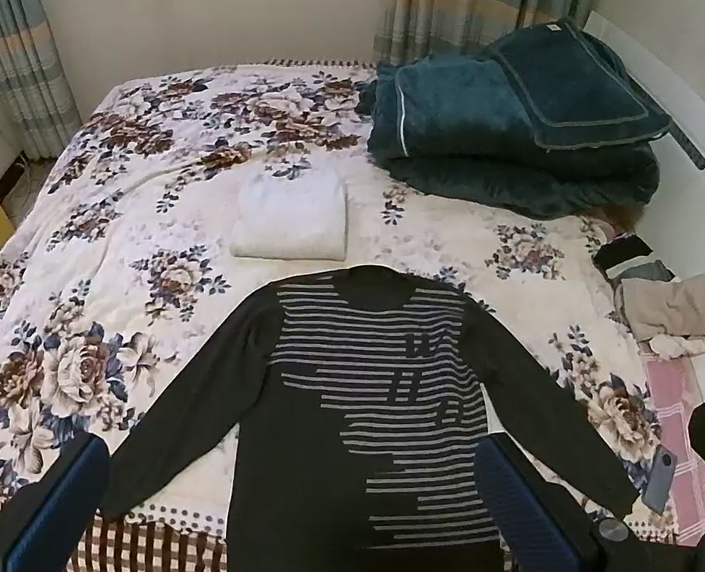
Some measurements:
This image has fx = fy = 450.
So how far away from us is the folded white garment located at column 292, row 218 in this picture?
98.8 cm
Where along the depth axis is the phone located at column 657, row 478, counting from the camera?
72.2 cm
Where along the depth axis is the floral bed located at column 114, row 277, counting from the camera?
90.6 cm
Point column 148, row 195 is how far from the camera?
108.0 cm
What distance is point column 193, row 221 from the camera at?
103.0 cm
